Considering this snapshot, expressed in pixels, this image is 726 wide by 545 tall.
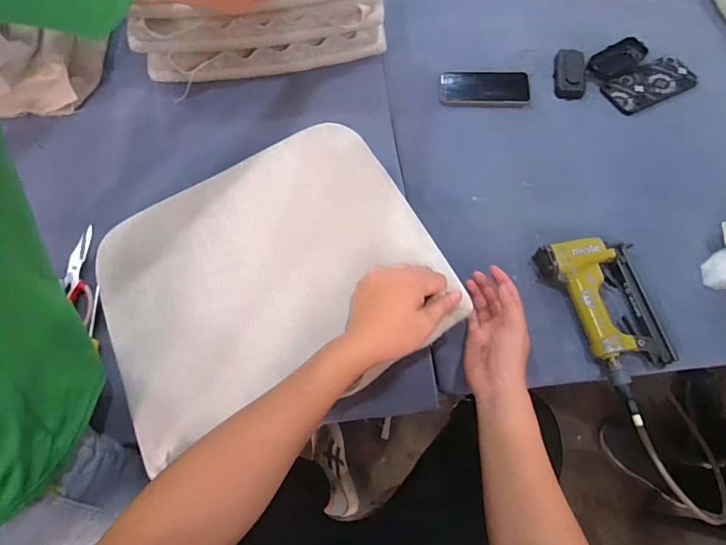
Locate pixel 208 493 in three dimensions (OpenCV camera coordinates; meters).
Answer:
(-0.124, 0.177, 0.351)

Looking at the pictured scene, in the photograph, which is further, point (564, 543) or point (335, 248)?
point (335, 248)

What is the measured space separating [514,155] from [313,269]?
16.71 inches

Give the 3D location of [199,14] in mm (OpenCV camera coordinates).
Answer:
(-276, -436, 740)

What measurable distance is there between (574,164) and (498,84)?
0.208 metres

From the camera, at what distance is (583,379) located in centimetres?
60.4

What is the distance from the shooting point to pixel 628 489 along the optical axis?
4.030ft

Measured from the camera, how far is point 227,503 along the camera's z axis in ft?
1.194

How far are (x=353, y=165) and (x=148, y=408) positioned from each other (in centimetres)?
41.2

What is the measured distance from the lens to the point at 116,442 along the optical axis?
0.592 meters

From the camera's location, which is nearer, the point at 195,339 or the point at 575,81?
the point at 195,339

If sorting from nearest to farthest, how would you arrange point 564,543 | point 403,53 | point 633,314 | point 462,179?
1. point 564,543
2. point 633,314
3. point 462,179
4. point 403,53

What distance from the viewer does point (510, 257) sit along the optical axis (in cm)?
67.9

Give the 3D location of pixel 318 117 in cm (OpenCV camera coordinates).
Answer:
(-8.5, -29.3, 82.8)

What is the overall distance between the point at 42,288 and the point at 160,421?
0.203 meters

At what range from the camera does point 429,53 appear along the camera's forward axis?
2.881 ft

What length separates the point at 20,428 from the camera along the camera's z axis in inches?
16.10

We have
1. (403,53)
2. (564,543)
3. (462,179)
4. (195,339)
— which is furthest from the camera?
(403,53)

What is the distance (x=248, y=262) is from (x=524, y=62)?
0.654m

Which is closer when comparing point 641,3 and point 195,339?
point 195,339

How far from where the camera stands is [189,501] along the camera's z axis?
342 millimetres

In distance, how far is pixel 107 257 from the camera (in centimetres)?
63.7

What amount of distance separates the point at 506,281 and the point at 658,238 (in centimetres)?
29.0
